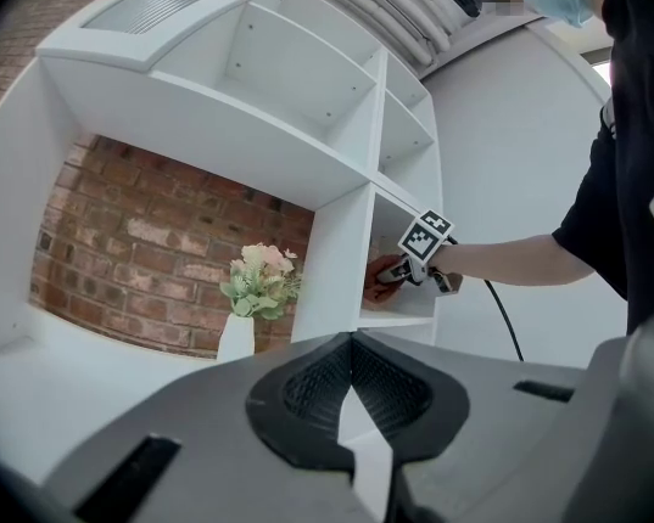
**What's the z-distance of the spot at <393, 168> from the camera in cm? Roughly is fine. Don't use digits.**
Sixty-five centimetres

**What distance separates the spot at <364, 248> from the camera in cm? Roughly is fine. Don't use digits.**
Thirty-one centimetres

**From this vantage point, how far off is the spot at <484, 133> in cm? Roughly is fine. Don't use digits.**
Sixty centimetres

